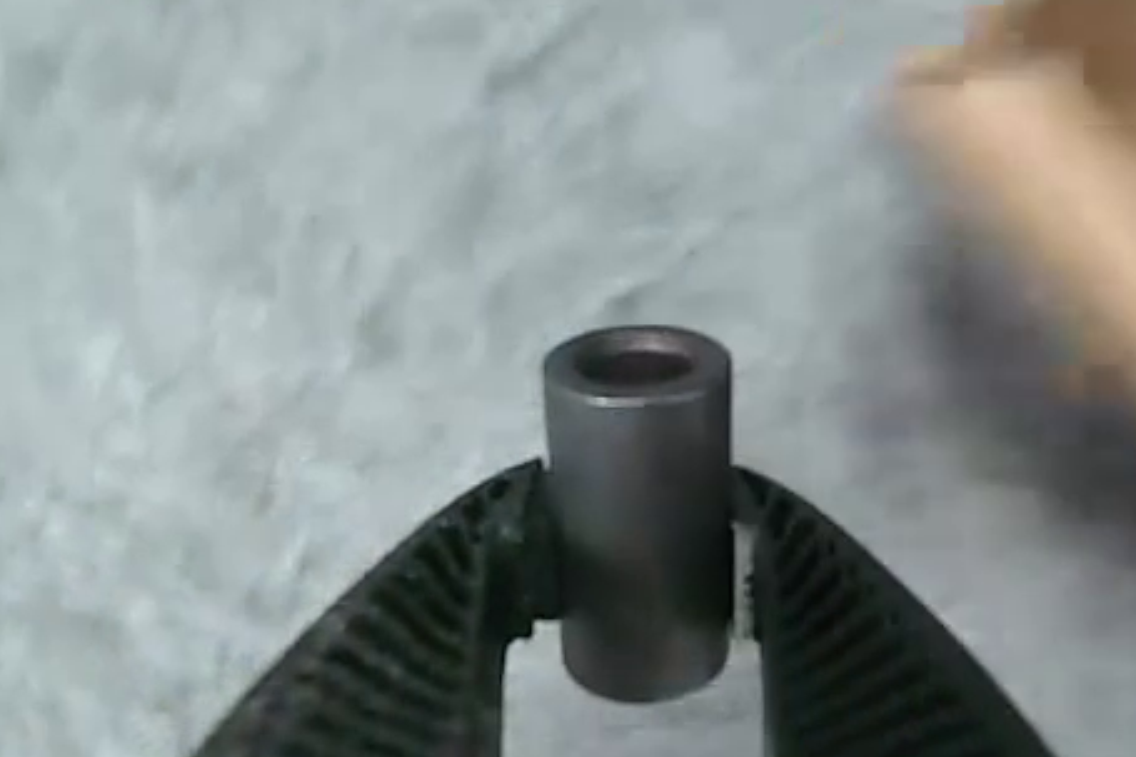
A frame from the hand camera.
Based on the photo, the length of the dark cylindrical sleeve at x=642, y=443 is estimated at 4.2 cm.
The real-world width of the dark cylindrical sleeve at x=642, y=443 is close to 2.0 cm.
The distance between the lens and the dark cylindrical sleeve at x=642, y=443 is 11.6 cm.
